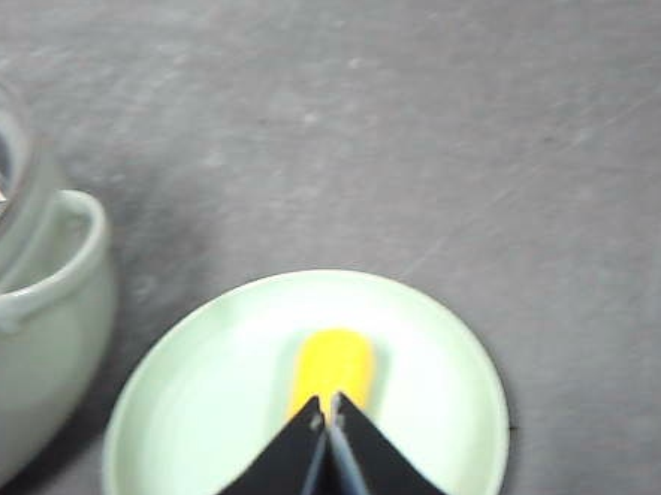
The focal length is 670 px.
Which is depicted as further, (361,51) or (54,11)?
(54,11)

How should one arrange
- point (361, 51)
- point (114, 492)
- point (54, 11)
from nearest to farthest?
point (114, 492) < point (361, 51) < point (54, 11)

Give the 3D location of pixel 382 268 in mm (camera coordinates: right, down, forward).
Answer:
(34, 14, 440)

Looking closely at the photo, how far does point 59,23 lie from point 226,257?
0.421 metres

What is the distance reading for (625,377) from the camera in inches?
14.39

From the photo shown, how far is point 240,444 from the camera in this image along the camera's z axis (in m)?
0.357

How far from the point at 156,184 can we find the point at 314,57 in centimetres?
20.3

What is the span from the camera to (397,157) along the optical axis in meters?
0.518

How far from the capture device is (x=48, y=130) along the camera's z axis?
591 mm

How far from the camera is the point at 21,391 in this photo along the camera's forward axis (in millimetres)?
319

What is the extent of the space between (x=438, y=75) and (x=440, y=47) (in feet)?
0.148

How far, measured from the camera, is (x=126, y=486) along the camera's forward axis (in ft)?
1.080

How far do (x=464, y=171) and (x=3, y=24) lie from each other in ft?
1.774

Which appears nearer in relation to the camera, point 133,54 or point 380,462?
point 380,462

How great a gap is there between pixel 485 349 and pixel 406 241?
3.93 inches

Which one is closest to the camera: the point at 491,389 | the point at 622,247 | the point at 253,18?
the point at 491,389

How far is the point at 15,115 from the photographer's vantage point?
0.354 meters

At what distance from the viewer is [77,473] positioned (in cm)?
36.0

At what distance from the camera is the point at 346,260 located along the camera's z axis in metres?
0.449

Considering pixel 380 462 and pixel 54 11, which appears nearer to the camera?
pixel 380 462

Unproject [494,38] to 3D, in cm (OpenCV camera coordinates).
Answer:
(14.7, -18.8, 61.9)

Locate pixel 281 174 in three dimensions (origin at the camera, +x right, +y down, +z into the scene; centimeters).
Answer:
(-3.7, -5.6, 51.8)

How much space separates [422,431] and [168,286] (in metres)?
0.198
